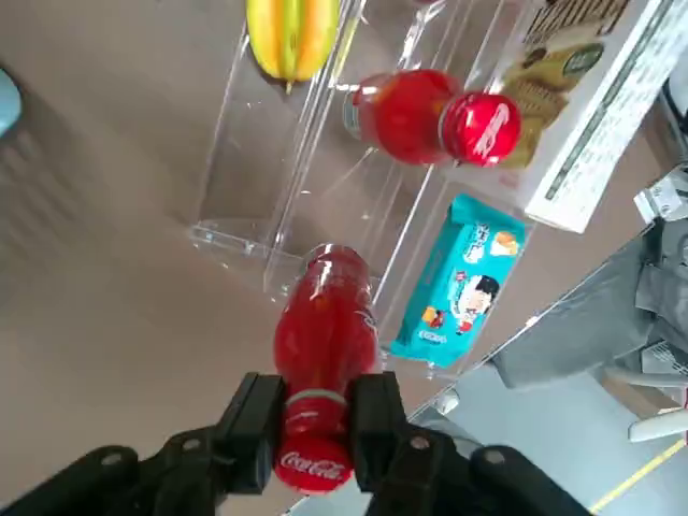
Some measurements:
**Question:** Which is the closer of the two, the larger yellow fruit or the red drink bottle? Tell me briefly.
**Answer:** The red drink bottle, by the look of it.

**Question:** Give an estimate of the distance between the red drink bottle seen at (x=326, y=328) and the larger yellow fruit seen at (x=290, y=32). Tell me briefly.
**Answer:** Approximately 25.0 centimetres.

**Question:** Can you estimate how wide the teal packet actually is? Tell me briefly.
**Answer:** Best guess: 5.2 centimetres.

**Question:** How far from the camera would you say the teal packet is? Tell me briefly.
**Answer:** Depth: 27.1 centimetres.

